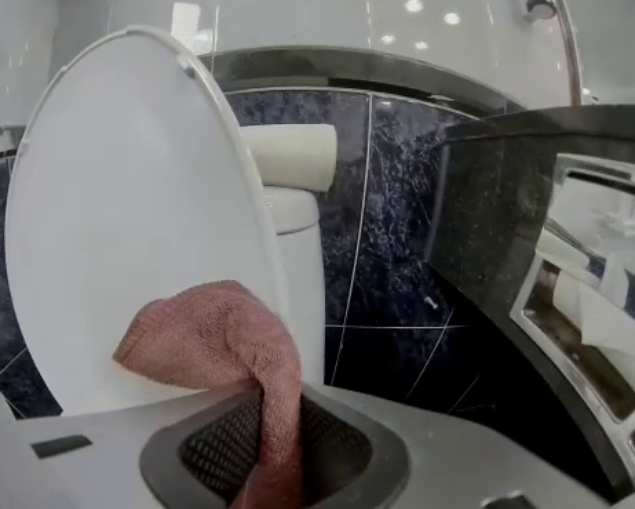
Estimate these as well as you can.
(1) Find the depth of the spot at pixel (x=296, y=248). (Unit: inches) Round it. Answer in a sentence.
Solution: From the viewpoint of this photo, the spot at pixel (x=296, y=248) is 7 inches away.
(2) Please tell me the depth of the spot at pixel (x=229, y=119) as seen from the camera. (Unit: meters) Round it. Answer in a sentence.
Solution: The range from the camera to the spot at pixel (x=229, y=119) is 0.09 meters.
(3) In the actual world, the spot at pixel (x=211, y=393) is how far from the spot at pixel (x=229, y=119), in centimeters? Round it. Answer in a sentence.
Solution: The spot at pixel (x=229, y=119) lies at a distance from the spot at pixel (x=211, y=393) of about 13 centimeters.
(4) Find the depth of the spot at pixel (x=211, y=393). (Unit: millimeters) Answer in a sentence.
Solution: The spot at pixel (x=211, y=393) is at a depth of 74 millimeters.
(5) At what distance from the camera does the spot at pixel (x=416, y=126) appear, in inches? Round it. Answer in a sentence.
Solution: Along the camera's viewing axis, the spot at pixel (x=416, y=126) is 11 inches out.
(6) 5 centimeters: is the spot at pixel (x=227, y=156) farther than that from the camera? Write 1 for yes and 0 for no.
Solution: 1
